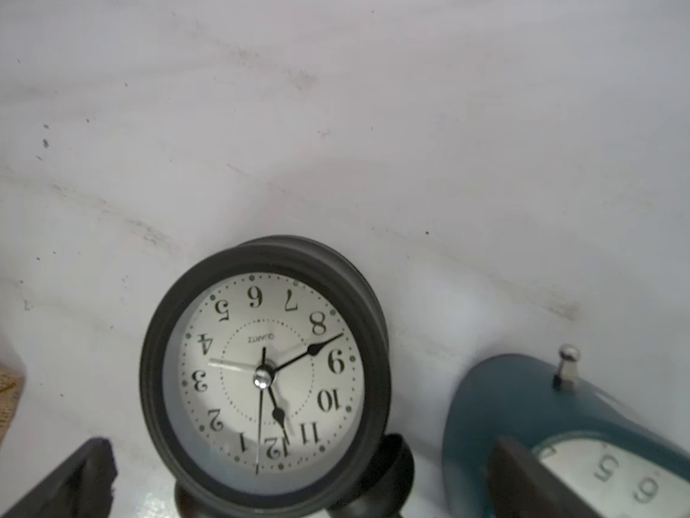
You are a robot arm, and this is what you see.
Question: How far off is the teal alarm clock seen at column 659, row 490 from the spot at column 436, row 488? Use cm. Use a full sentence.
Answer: distance from the spot at column 436, row 488 to the teal alarm clock seen at column 659, row 490 is roughly 7 cm

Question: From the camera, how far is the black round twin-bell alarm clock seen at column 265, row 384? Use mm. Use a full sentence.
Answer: The depth of the black round twin-bell alarm clock seen at column 265, row 384 is 128 mm.

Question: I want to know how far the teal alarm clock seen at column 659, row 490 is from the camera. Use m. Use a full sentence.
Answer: Relative to the camera, the teal alarm clock seen at column 659, row 490 sits at a depth of 0.12 m.

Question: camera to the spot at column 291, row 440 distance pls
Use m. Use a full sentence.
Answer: The spot at column 291, row 440 lies at roughly 0.13 m from the camera.

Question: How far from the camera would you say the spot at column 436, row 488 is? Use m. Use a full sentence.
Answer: The range from the camera to the spot at column 436, row 488 is 0.17 m.

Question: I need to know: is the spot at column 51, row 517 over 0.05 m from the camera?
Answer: yes

